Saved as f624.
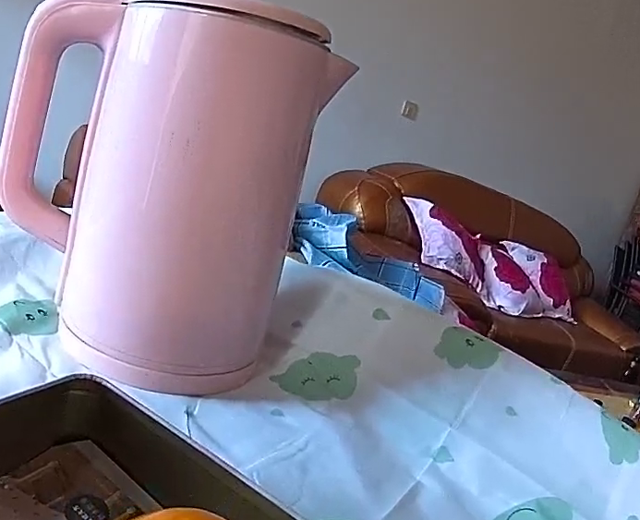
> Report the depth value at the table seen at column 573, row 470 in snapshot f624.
Close to 0.337 meters.
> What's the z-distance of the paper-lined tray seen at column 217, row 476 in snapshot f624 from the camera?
That's 0.203 meters.
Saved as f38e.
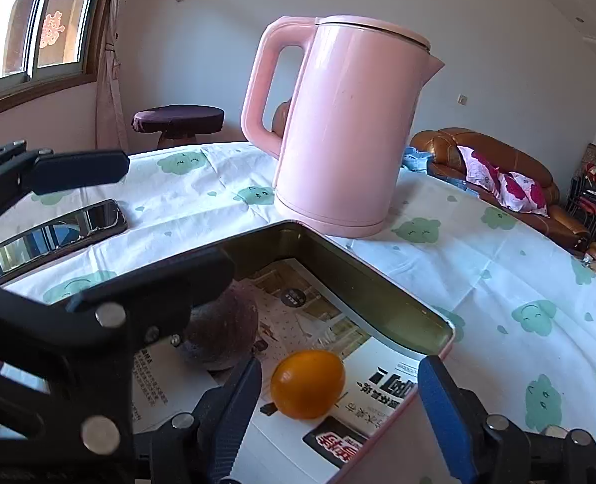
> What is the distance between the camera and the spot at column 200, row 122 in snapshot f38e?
1.739 meters, roughly.
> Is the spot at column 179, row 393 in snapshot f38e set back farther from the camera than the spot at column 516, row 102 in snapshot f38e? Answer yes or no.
no
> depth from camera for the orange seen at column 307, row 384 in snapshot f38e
Roughly 0.130 meters.
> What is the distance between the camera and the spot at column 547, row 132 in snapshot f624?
I'd estimate 3.434 meters.
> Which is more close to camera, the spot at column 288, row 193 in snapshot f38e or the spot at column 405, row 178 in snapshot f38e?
Closer: the spot at column 288, row 193 in snapshot f38e
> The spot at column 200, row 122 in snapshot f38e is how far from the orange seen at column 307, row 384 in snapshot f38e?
roughly 1.904 meters
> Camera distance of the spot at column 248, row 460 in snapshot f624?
Maybe 0.278 meters.
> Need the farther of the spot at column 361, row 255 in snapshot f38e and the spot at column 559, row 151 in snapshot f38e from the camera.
The more distant is the spot at column 559, row 151 in snapshot f38e.
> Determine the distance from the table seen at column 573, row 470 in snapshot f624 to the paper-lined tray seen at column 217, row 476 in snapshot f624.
About 0.257 meters, straight-line.
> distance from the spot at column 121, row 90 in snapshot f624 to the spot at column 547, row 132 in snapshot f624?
That's roughly 3.610 meters.
